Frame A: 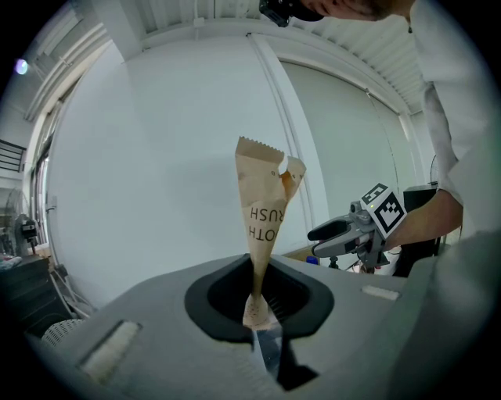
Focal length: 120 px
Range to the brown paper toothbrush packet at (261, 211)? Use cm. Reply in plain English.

The brown paper toothbrush packet at (261, 211) is at a depth of 7.6 cm.

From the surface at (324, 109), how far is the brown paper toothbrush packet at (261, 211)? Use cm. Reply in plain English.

From the surface at (324, 109) to the brown paper toothbrush packet at (261, 211) it is 120.9 cm.

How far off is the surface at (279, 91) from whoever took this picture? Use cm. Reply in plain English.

The camera depth at the surface at (279, 91) is 50.9 cm.

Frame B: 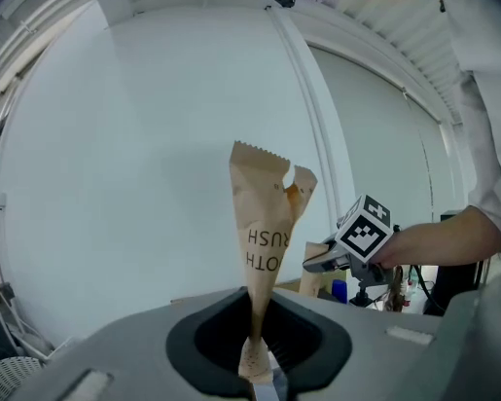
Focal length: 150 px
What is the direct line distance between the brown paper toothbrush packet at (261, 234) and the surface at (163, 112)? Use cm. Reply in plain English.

The direct distance between the brown paper toothbrush packet at (261, 234) and the surface at (163, 112) works out to 58.4 cm.

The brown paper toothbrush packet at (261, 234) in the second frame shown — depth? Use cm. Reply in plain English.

The distance from the camera to the brown paper toothbrush packet at (261, 234) in the second frame shown is 7.6 cm.

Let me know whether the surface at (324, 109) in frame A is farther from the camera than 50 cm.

yep

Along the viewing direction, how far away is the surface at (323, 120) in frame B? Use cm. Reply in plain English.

The camera is separated from the surface at (323, 120) in frame B by 53.3 cm.

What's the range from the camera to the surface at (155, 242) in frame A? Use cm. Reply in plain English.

The surface at (155, 242) in frame A is at a depth of 39.8 cm.

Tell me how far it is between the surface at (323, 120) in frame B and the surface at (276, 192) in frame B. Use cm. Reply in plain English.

The direct distance between the surface at (323, 120) in frame B and the surface at (276, 192) in frame B works out to 62.3 cm.

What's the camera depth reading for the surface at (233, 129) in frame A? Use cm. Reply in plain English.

The surface at (233, 129) in frame A lies at roughly 47.6 cm from the camera.

